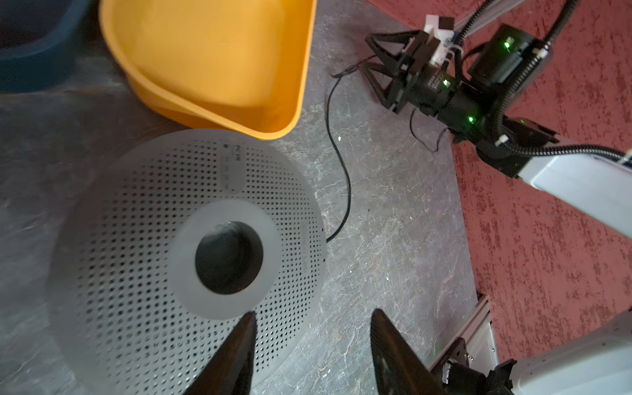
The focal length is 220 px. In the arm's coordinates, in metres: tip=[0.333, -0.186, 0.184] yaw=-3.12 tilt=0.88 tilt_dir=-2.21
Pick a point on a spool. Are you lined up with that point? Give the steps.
Spool: at (192, 239)
Spot straight below the gripper: (224, 282)
Gap right in the image: about -0.031 m
Gap up in the image: about 0.034 m
Image right, in the arm's axes = (cos(yaw), sin(yaw)) = (cos(-3.12), sin(-3.12)) = (-1.000, -0.022)
Image up, in the arm's axes = (-sin(yaw), cos(yaw)) = (0.022, -1.000)
Move = gap right * image right + gap up * image up = -0.031 * (-1.000, -0.022) + 0.034 * (0.022, -1.000) = (0.032, -0.033) m
New position = tip + move = (0.333, -0.186) + (0.032, -0.033) = (0.365, -0.219) m
Length of the move = sqrt(0.032^2 + (-0.033)^2) = 0.046 m
Lined up (within 0.02 m)? 0.046 >= 0.02, so no
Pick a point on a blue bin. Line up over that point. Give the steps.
Blue bin: at (49, 36)
Spot straight below the gripper: (224, 282)
Gap right in the image: about -0.118 m
Gap up in the image: about 0.146 m
Image right, in the arm's axes = (cos(yaw), sin(yaw)) = (cos(-3.12), sin(-3.12)) = (-1.000, -0.022)
Image up, in the arm's axes = (-sin(yaw), cos(yaw)) = (0.022, -1.000)
Move = gap right * image right + gap up * image up = -0.118 * (-1.000, -0.022) + 0.146 * (0.022, -1.000) = (0.121, -0.143) m
New position = tip + move = (0.333, -0.186) + (0.121, -0.143) = (0.454, -0.329) m
Length of the move = sqrt(0.121^2 + (-0.143)^2) = 0.187 m
Lined up before the move (within 0.02 m)? 0.187 >= 0.02, so no
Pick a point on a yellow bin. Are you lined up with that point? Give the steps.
Yellow bin: at (214, 59)
Spot straight below the gripper: (224, 282)
Gap right in the image: about -0.016 m
Gap up in the image: about 0.224 m
Image right, in the arm's axes = (cos(yaw), sin(yaw)) = (cos(-3.12), sin(-3.12)) = (-1.000, -0.022)
Image up, in the arm's axes = (-sin(yaw), cos(yaw)) = (0.022, -1.000)
Move = gap right * image right + gap up * image up = -0.016 * (-1.000, -0.022) + 0.224 * (0.022, -1.000) = (0.021, -0.224) m
New position = tip + move = (0.333, -0.186) + (0.021, -0.224) = (0.354, -0.410) m
Length of the move = sqrt(0.021^2 + (-0.224)^2) = 0.225 m
Lined up (within 0.02 m)? 0.225 >= 0.02, so no
